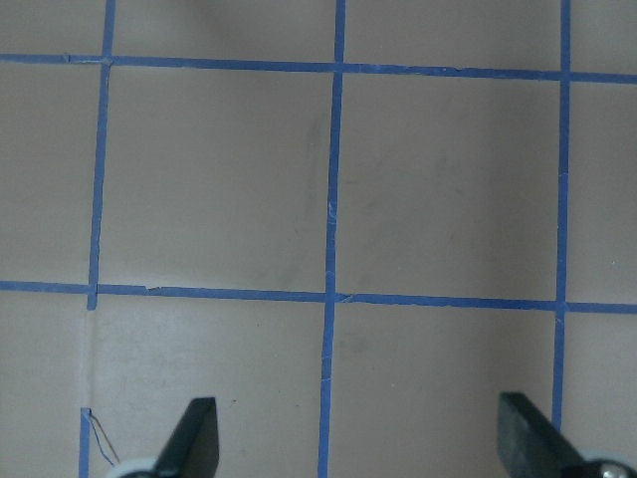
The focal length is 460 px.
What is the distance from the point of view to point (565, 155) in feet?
1.582

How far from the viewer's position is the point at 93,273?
482mm

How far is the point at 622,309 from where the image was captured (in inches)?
18.86

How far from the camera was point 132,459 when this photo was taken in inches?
18.82

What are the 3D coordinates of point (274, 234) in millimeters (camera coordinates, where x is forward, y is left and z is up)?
(482, 48, 5)

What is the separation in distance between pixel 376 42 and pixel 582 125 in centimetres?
23.3

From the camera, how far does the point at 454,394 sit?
0.478 m

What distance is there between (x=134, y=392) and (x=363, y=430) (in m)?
0.240

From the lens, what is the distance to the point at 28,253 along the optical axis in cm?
48.2

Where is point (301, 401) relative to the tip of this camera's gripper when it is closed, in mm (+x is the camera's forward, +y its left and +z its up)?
(318, 32, -110)

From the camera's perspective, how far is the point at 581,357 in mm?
478

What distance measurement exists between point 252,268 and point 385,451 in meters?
0.234

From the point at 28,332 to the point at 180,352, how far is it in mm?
161

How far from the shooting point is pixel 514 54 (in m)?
0.484

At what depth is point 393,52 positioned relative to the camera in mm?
485

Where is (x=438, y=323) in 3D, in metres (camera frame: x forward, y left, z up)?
(0.479, -0.122, -0.087)

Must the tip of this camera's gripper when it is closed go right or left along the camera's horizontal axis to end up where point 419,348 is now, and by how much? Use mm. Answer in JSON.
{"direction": "right", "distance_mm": 91}

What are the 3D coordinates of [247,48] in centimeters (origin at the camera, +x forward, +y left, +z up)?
(48.6, 7.7, 20.0)

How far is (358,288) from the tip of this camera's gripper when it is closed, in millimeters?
322

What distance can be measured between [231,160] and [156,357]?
0.715 feet

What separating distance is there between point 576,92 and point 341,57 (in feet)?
0.816

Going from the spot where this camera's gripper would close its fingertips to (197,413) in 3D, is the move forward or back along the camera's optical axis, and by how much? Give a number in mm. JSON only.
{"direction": "back", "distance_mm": 28}
